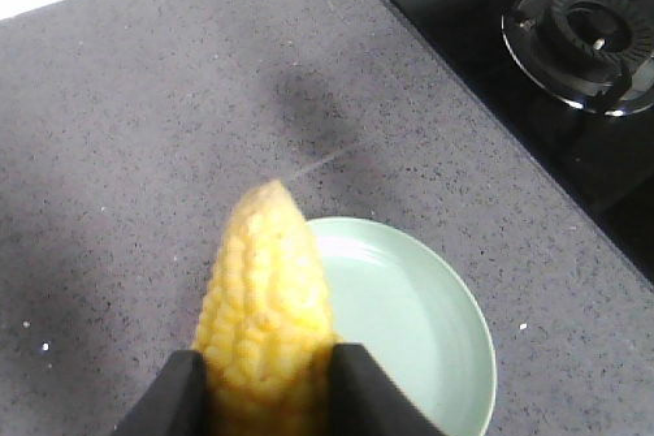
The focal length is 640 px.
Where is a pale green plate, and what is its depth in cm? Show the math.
Position in the image: (401, 302)
Edges: (310, 221), (494, 393)
Size in pixels = √((494 − 310)² + (393 − 221)²) = 252 px
Real size ≈ 17.3 cm
Distance from the camera = focal length × real size ÷ size in pixels = 640 × 17.3 ÷ 252 = 43.9 cm
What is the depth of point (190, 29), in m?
0.580
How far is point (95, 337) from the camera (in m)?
0.432
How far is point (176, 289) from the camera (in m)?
0.457
